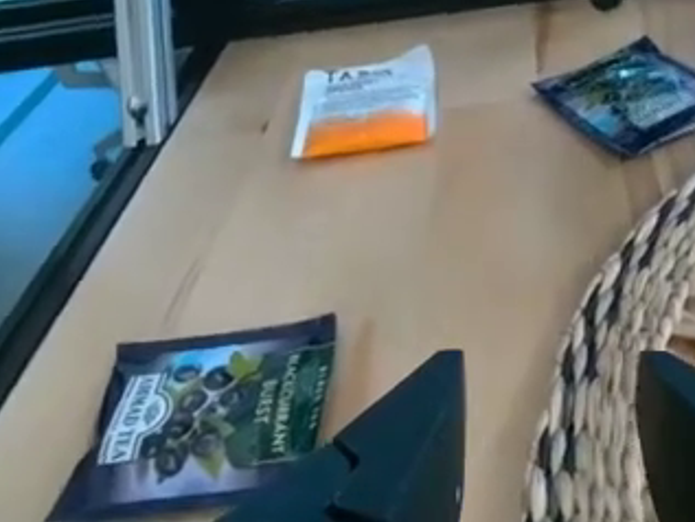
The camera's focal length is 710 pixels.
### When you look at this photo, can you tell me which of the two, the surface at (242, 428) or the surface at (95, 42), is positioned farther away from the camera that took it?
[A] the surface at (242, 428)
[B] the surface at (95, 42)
[B]

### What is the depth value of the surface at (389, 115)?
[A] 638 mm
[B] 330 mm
[B]

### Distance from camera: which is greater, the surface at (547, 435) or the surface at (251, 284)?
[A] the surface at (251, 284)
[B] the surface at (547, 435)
[A]

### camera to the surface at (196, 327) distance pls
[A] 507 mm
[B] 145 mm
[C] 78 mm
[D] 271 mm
[D]

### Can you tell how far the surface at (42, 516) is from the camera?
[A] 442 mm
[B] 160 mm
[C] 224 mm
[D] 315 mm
[C]

